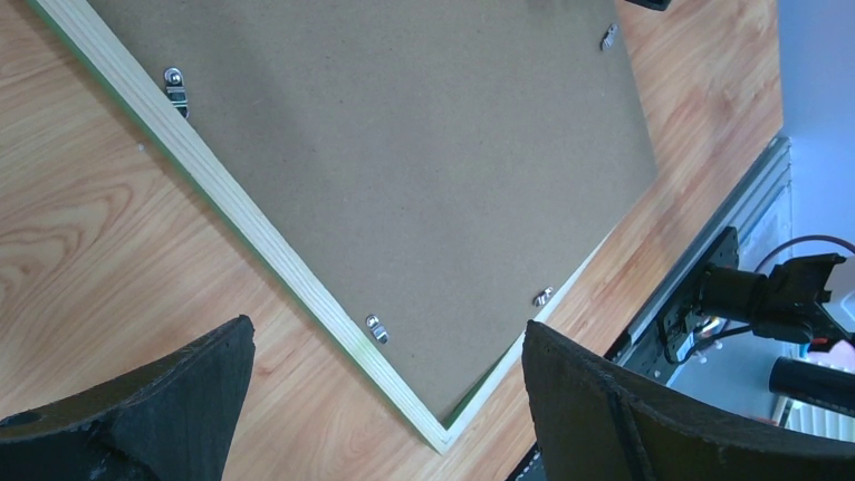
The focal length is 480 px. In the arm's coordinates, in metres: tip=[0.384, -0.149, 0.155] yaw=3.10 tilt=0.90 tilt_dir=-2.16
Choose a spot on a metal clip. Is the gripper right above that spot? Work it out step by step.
Metal clip: pixel (173, 75)
Going straight down, the gripper lands at: (242, 268)
Offset right in the image ≈ -0.034 m
Offset up in the image ≈ 0.096 m
Image right, in the arm's axes = (cos(yaw), sin(yaw)) = (cos(3.10), sin(3.10)) = (-0.999, 0.042)
Image up, in the arm's axes = (-sin(yaw), cos(yaw)) = (-0.042, -0.999)
Move = offset right * image right + offset up * image up = -0.034 * (-0.999, 0.042) + 0.096 * (-0.042, -0.999) = (0.030, -0.097) m
Goal = tip + move = (0.384, -0.149) + (0.030, -0.097) = (0.414, -0.246) m
Length of the move = sqrt(0.030^2 + (-0.097)^2) = 0.102 m
Lined up (within 0.02 m)? 0.102 >= 0.02, so no
